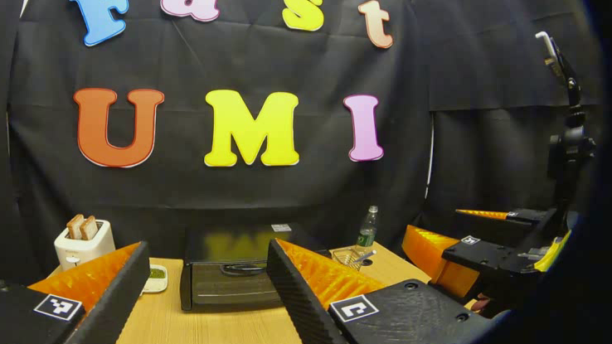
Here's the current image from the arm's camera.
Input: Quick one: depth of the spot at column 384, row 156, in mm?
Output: approximately 1087 mm
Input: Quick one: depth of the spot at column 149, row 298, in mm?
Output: approximately 532 mm
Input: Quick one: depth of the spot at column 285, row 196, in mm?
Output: approximately 959 mm
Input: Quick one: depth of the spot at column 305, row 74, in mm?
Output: approximately 908 mm
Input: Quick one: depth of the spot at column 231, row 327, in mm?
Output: approximately 512 mm
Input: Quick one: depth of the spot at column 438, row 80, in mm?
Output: approximately 1029 mm
